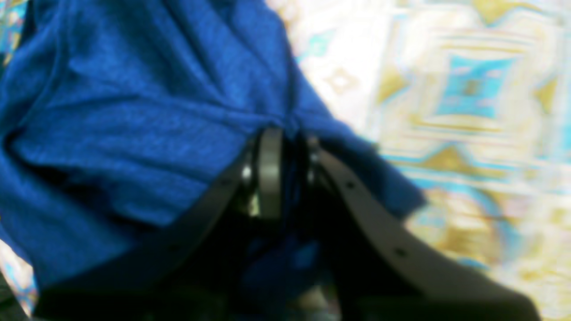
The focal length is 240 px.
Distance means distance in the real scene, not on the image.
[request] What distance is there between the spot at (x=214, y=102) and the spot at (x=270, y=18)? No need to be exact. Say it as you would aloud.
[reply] forty-eight millimetres
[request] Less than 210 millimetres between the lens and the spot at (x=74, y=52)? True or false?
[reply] true
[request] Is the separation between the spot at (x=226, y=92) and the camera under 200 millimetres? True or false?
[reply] true
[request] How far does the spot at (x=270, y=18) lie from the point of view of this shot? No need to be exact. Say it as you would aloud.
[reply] one hundred sixteen millimetres
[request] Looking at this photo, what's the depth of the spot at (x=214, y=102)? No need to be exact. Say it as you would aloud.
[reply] one hundred nineteen millimetres
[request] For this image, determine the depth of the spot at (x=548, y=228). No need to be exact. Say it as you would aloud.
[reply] one hundred sixteen millimetres
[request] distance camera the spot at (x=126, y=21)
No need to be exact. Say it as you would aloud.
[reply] one hundred seventeen millimetres
